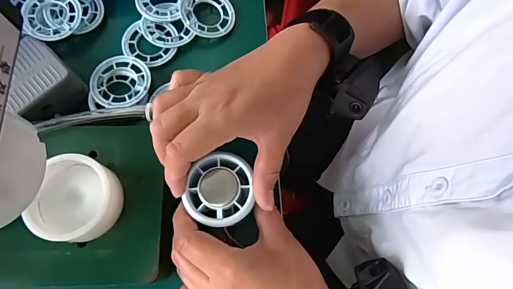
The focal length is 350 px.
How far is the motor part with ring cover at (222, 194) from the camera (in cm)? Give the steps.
Edges: (218, 151), (218, 227)
True size ~ 5.8 cm
Apparent size = 227 - 151 = 76 px
Distance = focal length * true size / apparent size = 350 * 5.8 / 76 = 26.7 cm
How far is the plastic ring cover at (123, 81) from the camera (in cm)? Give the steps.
Edges: (89, 81), (151, 81)
True size ~ 6.0 cm
Apparent size = 151 - 89 = 62 px
Distance = focal length * true size / apparent size = 350 * 6.0 / 62 = 33.9 cm
